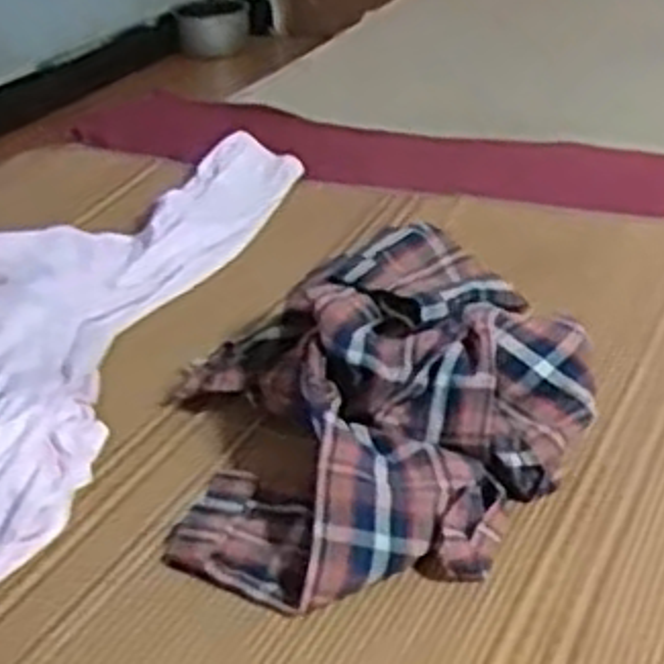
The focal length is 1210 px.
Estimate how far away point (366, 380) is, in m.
0.841
